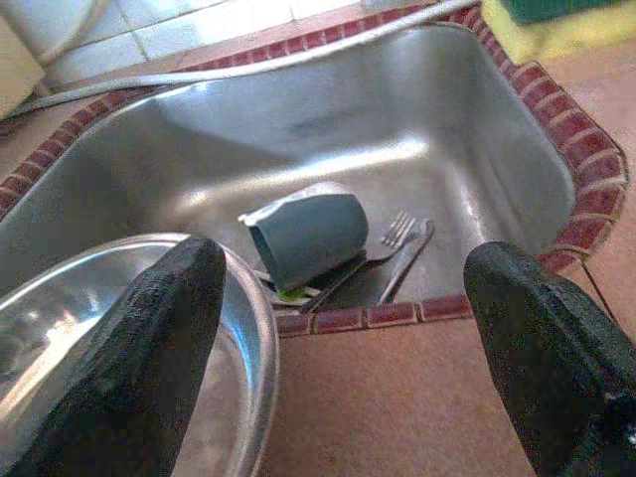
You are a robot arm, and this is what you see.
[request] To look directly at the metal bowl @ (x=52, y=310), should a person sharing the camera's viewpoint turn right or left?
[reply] left
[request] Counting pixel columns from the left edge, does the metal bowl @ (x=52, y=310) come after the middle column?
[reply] no
